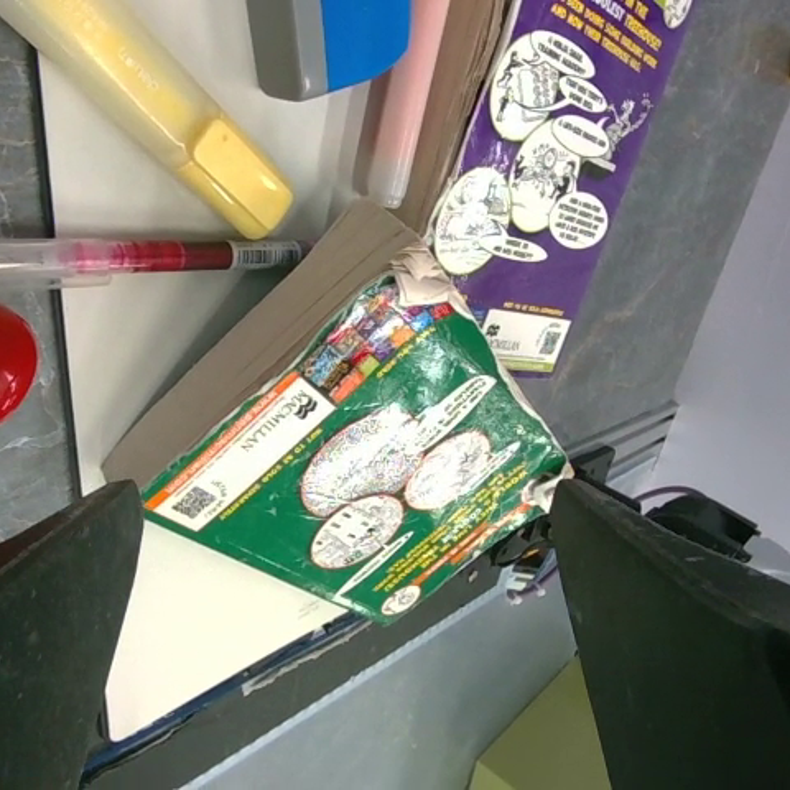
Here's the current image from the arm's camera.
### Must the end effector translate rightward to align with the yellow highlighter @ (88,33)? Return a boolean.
false

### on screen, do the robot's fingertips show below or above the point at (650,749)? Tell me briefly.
In the picture, the robot's fingertips are above the point at (650,749).

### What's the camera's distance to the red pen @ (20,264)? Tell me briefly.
Maybe 187 mm.

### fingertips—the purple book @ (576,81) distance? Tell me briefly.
Looks like 217 mm.

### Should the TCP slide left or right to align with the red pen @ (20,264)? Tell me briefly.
The red pen @ (20,264)? left.

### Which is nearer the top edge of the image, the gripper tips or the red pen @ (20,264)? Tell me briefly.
The red pen @ (20,264) is nearer the top of the image than the gripper tips.

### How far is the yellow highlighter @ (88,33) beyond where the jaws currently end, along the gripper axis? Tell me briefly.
96 mm or so.

